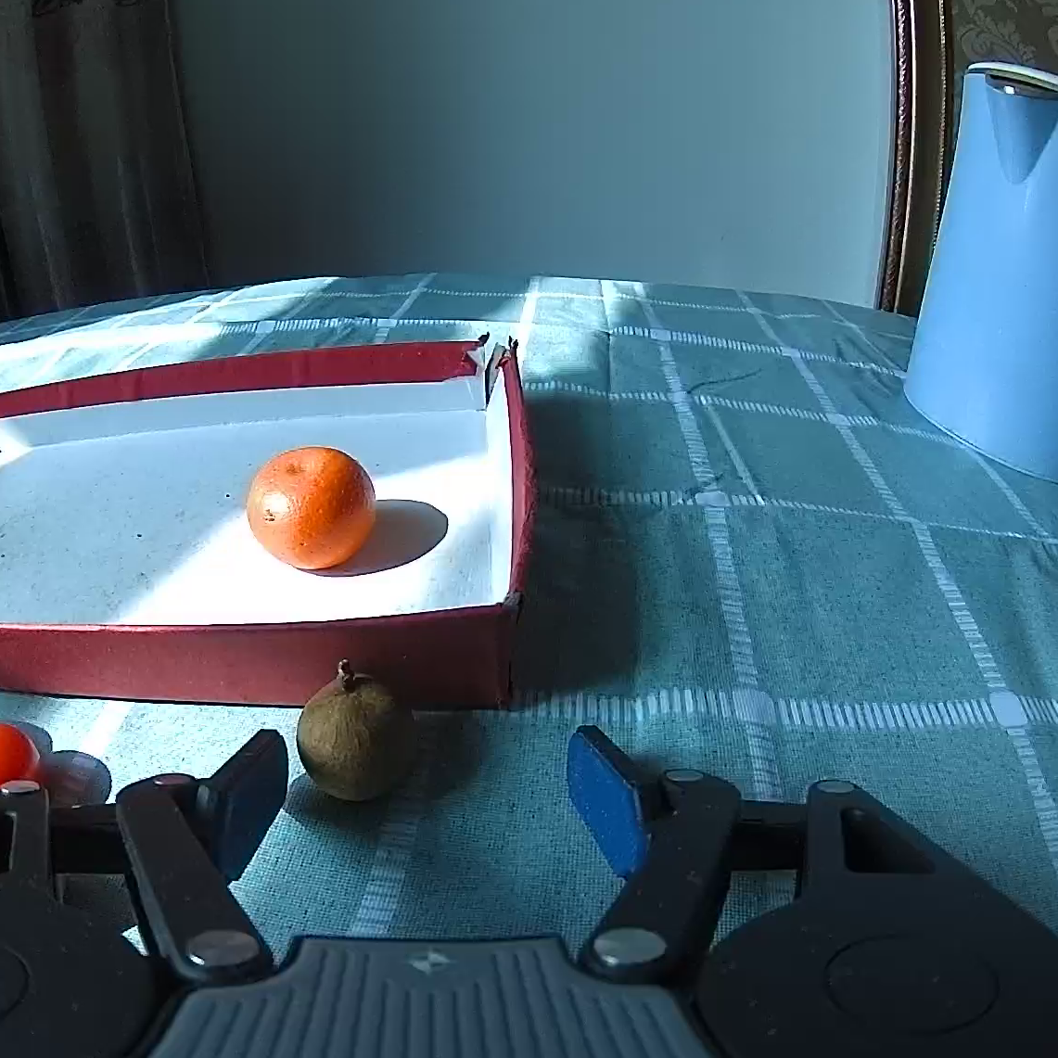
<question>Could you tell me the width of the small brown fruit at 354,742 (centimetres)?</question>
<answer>I'd say 2.8 centimetres.</answer>
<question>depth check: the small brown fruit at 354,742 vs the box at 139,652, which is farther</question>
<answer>The box, it's more distant.</answer>
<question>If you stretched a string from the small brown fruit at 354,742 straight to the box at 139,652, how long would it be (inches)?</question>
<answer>It comes to 2.7 inches.</answer>
